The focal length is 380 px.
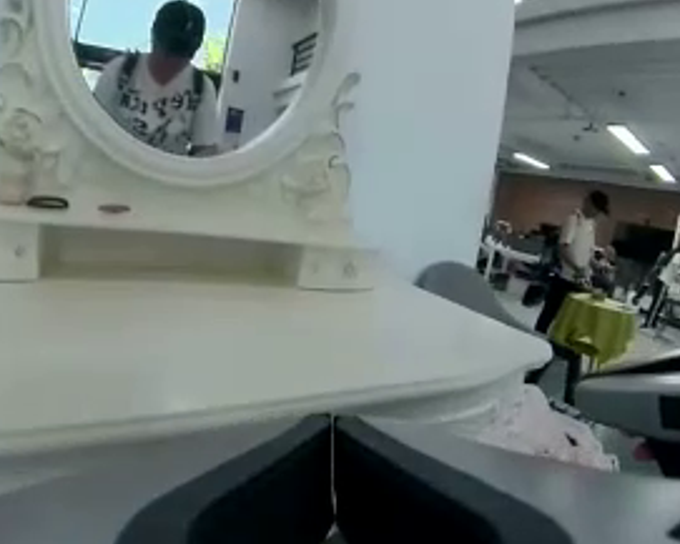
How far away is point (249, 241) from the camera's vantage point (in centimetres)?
60.6

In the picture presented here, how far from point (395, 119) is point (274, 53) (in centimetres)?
30.8

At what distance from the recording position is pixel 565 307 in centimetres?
311.2

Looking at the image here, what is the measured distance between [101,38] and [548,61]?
3649 mm

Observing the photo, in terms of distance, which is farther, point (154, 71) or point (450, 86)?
point (450, 86)

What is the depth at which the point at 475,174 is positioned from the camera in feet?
3.455

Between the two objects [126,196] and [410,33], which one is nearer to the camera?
[126,196]

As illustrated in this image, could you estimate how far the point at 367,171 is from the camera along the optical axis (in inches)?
31.38

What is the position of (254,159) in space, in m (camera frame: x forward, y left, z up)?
(0.627, 0.148, 0.194)

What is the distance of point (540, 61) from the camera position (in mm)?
2924

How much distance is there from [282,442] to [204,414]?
0.200 m

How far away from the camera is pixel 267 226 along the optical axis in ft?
2.030

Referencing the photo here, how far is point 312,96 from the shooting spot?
65.3 cm

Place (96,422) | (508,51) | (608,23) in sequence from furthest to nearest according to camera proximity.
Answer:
(608,23)
(508,51)
(96,422)

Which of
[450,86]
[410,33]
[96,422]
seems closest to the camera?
[96,422]

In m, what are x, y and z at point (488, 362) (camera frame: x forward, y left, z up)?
(0.454, -0.183, -0.114)

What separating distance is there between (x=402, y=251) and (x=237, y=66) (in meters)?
0.574

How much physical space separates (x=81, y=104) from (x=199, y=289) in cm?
32.5

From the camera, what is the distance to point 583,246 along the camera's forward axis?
10.283ft

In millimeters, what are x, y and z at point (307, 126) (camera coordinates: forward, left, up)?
(662, 60, 267)

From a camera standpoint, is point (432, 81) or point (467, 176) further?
point (467, 176)

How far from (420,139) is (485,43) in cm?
40.5

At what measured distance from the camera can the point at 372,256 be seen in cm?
67.7
